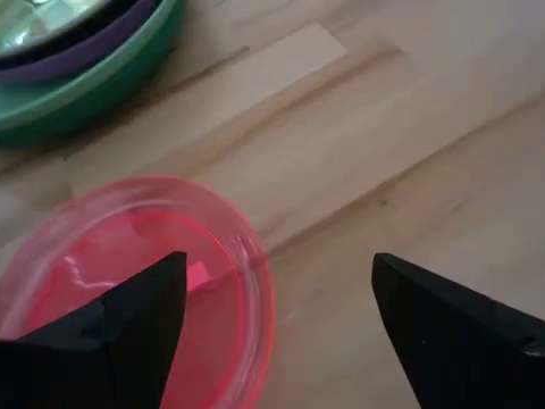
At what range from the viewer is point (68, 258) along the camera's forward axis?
0.214m

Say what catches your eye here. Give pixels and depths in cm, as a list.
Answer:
- large green plate (35,102): 20.5 cm
- translucent red plate (139,243): 21.3 cm

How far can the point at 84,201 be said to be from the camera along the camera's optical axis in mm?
234

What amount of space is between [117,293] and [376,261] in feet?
0.228

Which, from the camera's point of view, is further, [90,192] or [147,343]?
[90,192]

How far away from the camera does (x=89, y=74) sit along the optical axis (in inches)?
8.25

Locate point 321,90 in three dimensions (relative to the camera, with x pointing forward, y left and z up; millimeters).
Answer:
(243, -32, 75)

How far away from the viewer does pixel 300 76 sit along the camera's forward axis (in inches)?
9.89

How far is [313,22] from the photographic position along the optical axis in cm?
27.1

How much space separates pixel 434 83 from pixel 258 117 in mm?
111

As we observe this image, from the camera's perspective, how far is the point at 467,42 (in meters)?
0.241

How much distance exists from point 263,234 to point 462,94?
0.145 m

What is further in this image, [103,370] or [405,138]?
[405,138]

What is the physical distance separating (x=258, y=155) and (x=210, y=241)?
2.44 inches

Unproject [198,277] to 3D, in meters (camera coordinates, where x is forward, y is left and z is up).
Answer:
(0.200, 0.041, -0.040)

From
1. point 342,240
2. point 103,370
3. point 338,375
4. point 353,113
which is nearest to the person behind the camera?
point 103,370

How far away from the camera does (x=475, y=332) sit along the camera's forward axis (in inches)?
2.64

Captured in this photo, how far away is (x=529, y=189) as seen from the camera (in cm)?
19.5
